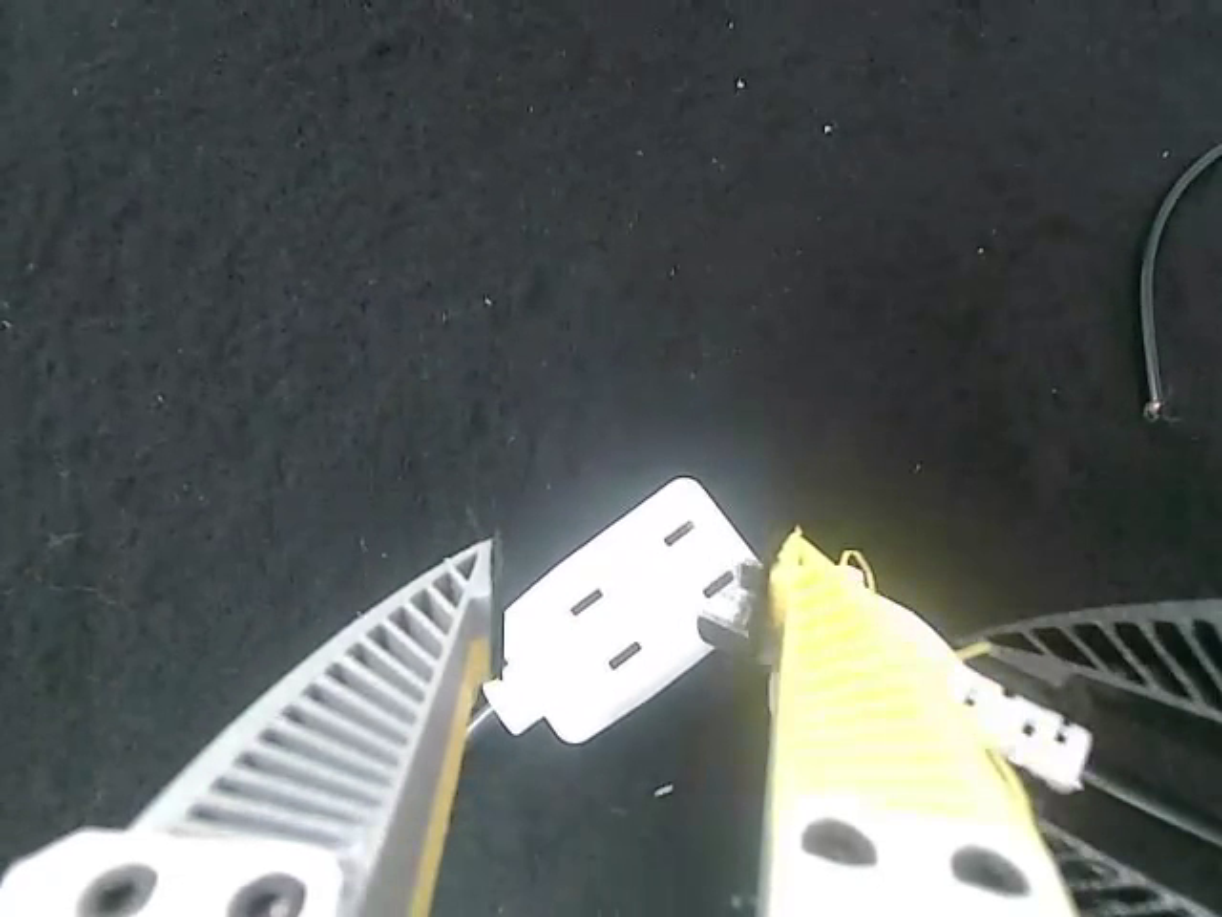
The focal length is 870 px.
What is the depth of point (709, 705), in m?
0.175
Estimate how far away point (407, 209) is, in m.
0.204
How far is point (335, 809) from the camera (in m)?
0.082
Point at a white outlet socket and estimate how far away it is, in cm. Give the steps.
Position in the image: (611, 640)
Opposite edges: (567, 556), (664, 688)
Size in pixels = sqrt((664 - 567)**2 + (688 - 556)**2) = 164 px
Physical size ~ 3.1 cm
Depth = focal length * physical size / size in pixels = 870 * 3.1 / 164 = 16.4 cm
